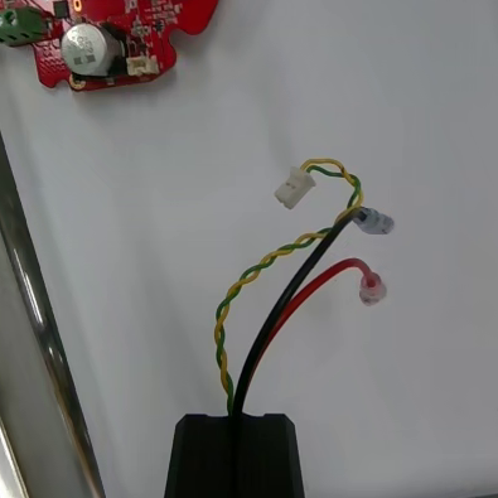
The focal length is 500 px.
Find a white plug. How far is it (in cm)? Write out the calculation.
Location: (298, 183)
Edge pixels: (279, 201), (306, 173)
Span in pixels = √((306 - 279)² + (201 - 173)²) = 39 px
True span ≈ 1.4 cm
Depth = focal length × true span / span in pixels = 500 × 1.4 / 39 = 17.9 cm
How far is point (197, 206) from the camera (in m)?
0.186
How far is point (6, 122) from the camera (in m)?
0.182
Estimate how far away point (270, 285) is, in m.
0.191
